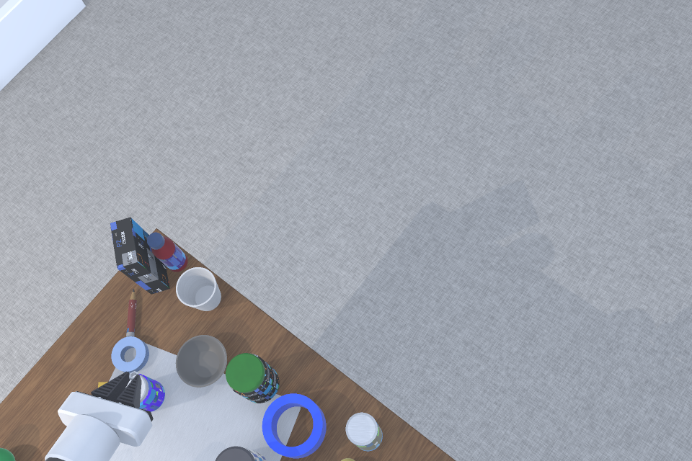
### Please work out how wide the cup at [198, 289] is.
Width-wise, the cup at [198, 289] comes in at 0.09 m.

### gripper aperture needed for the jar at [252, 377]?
From the image, the width of the jar at [252, 377] is estimated at 0.07 m.

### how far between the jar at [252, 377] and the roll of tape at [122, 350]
The distance separating the jar at [252, 377] and the roll of tape at [122, 350] is roughly 0.32 m.

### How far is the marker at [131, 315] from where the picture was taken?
Relative to the camera, the marker at [131, 315] sits at a depth of 1.41 m.

